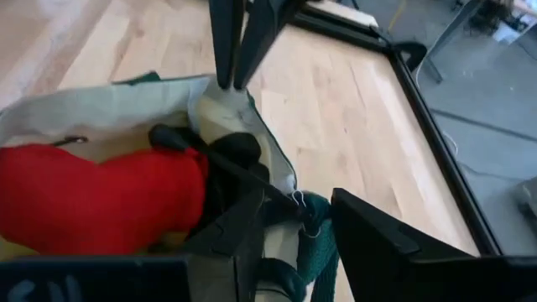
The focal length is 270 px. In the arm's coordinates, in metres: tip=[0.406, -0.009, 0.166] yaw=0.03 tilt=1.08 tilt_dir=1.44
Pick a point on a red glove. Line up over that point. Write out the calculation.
Red glove: pixel (92, 205)
Where the gripper would land: (274, 226)
Gap right in the image ≈ -0.083 m
Gap up in the image ≈ 0.004 m
Image right, in the arm's axes = (cos(yaw), sin(yaw)) = (cos(0.03), sin(0.03)) = (1.000, 0.030)
Image up, in the arm's axes = (-sin(yaw), cos(yaw)) = (-0.030, 1.000)
Move = gap right × image right + gap up × image up = -0.083 × (1.000, 0.030) + 0.004 × (-0.030, 1.000) = (-0.083, 0.002) m
New position = tip + move = (0.406, -0.009) + (-0.083, 0.002) = (0.323, -0.007) m
Length of the move = √((-0.083)² + 0.002²) = 0.083 m
Lined up to begin with (within 0.02 m)? 0.083 ≥ 0.02, so no
